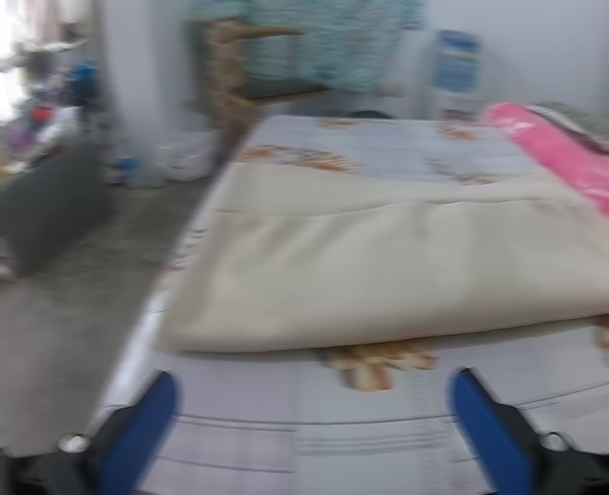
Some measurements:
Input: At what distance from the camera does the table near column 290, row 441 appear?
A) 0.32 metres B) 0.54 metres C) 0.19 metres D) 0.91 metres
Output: C
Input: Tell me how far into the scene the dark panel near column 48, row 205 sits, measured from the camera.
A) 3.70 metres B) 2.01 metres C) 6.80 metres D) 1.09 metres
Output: D
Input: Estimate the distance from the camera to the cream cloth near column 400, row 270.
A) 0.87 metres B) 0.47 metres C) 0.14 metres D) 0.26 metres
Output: D
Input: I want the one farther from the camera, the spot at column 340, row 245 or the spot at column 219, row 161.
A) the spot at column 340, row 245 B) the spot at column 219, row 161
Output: B
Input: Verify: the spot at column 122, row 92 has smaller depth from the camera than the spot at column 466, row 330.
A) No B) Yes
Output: A
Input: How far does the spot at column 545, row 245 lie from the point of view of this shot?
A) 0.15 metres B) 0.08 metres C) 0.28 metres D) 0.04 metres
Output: C
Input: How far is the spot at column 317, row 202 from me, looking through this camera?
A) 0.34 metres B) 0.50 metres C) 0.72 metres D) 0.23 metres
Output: A
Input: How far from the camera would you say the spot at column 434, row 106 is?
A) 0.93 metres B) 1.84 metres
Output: B
